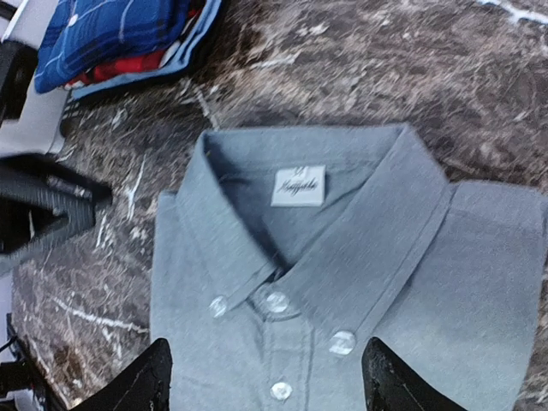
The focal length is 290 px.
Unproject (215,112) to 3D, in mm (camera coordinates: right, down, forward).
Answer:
(-45, -83, 249)

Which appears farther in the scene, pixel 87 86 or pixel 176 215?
pixel 87 86

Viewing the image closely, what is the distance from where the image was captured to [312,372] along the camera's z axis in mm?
144

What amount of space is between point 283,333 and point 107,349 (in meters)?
0.25

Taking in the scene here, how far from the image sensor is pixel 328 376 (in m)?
0.14

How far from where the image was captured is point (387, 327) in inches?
4.99

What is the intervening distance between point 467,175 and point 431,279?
0.235ft

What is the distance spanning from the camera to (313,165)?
17.1 cm

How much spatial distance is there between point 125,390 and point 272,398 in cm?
12.2

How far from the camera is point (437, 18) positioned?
0.548 ft

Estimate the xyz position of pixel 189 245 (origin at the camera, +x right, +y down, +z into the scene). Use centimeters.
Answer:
(-5.2, 2.6, 19.2)

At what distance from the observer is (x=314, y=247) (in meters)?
0.14

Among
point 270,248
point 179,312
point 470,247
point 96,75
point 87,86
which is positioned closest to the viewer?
point 470,247

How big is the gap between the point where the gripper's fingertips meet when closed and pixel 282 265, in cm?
6.7

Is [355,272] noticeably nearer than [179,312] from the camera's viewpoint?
Yes

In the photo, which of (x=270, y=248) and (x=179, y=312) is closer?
(x=270, y=248)

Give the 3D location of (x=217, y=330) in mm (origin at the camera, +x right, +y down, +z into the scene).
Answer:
(-32, 80, 176)

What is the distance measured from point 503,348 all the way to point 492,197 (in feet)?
0.26

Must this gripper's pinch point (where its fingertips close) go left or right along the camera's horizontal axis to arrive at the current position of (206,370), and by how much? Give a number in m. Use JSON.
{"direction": "left", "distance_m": 0.041}

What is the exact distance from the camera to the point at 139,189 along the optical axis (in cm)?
28.3

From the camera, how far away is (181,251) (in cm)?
19.5

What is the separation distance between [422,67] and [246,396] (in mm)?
251

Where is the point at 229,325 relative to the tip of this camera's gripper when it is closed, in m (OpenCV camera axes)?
(-0.023, 0.022, 0.077)

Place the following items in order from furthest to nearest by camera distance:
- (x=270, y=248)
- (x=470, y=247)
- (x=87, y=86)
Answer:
(x=87, y=86) > (x=270, y=248) > (x=470, y=247)

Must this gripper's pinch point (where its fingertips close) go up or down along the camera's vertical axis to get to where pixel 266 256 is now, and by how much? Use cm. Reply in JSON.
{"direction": "up", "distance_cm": 2.5}

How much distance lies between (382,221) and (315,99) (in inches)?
4.38

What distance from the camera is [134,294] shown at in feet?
0.87
